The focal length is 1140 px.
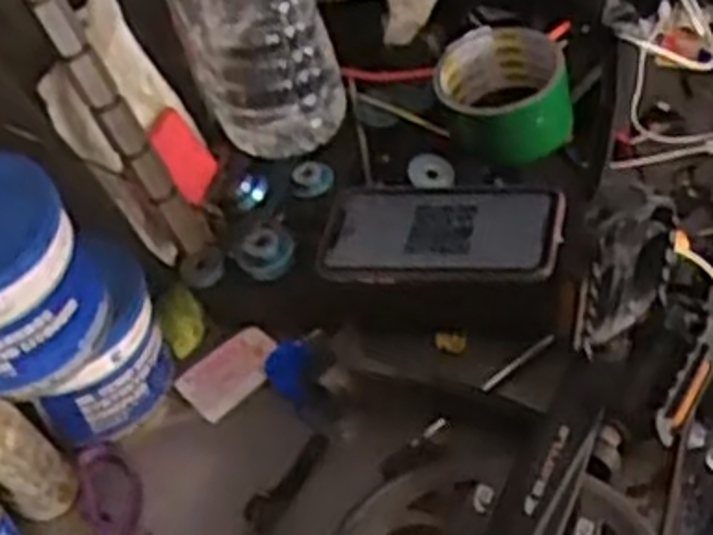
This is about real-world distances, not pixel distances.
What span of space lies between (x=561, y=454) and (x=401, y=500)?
0.089 meters

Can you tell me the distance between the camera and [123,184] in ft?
2.324

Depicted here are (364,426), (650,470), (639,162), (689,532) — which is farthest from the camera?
(689,532)

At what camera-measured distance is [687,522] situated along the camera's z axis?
1210 millimetres

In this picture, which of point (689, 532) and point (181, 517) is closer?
point (181, 517)

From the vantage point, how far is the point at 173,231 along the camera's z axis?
2.397 feet

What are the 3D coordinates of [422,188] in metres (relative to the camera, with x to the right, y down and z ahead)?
(0.044, -0.052, 0.754)

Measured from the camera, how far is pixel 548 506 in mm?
587

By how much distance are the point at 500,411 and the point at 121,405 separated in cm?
22.9

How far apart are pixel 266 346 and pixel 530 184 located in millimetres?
201

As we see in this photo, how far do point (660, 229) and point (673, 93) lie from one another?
32.2 centimetres

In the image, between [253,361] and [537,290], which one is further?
[253,361]

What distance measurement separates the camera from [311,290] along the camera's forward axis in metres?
0.729

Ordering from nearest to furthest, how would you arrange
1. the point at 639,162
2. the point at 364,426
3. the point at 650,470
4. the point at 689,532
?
the point at 650,470, the point at 364,426, the point at 639,162, the point at 689,532

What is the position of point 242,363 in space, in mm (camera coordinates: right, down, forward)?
(-73, 62, 753)

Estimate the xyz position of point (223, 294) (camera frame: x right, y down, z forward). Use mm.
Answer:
(-84, 18, 757)

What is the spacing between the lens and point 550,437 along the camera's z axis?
2.090 feet

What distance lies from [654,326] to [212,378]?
0.282 metres

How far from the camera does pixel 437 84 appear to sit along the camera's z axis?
2.518 ft

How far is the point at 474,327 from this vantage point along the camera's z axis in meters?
0.721

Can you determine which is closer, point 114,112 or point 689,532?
point 114,112

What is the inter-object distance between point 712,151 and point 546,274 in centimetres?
21.8

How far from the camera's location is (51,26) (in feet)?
2.071
